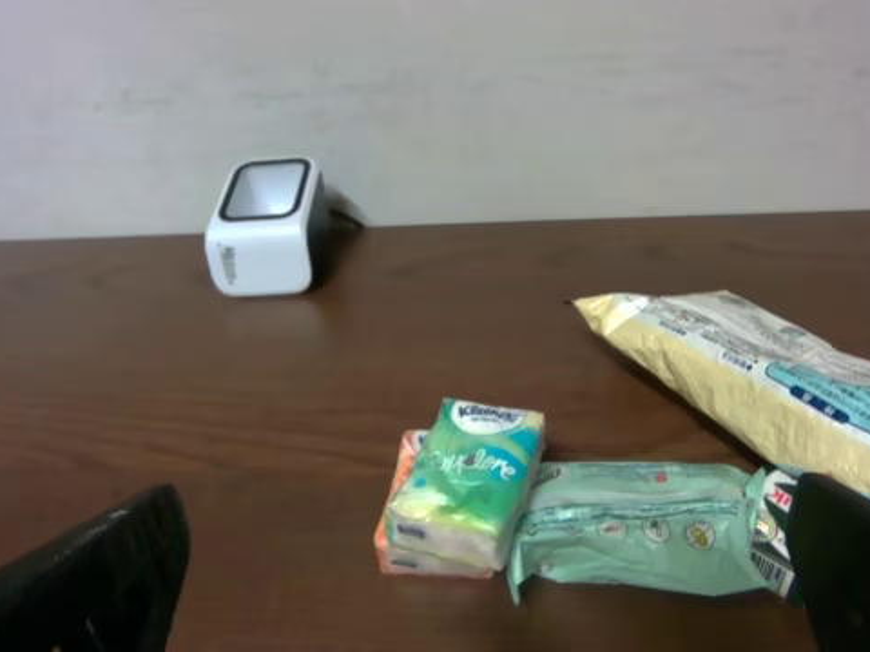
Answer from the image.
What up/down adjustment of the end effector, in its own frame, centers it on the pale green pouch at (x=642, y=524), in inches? Move the gripper 4.3 inches down.
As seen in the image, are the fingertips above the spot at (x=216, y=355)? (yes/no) No.
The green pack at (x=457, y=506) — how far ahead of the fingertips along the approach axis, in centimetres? Estimated 11.6 centimetres.
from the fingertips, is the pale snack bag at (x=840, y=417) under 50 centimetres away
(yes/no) Yes
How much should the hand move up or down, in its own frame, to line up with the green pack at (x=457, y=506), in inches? The gripper's vertical error to the green pack at (x=457, y=506), expressed in its own frame, is 3.8 inches down.
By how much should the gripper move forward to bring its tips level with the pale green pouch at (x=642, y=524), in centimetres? I'd say 12.0 centimetres.
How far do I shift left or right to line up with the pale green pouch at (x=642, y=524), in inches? My estimate is 2.7 inches right.
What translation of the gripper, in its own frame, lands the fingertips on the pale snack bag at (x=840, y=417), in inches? It's 5.9 inches right, 2.6 inches down and 5.3 inches forward in the gripper's frame.
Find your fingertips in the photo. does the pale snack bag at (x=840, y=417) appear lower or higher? In the photo, the pale snack bag at (x=840, y=417) appears higher than the fingertips.
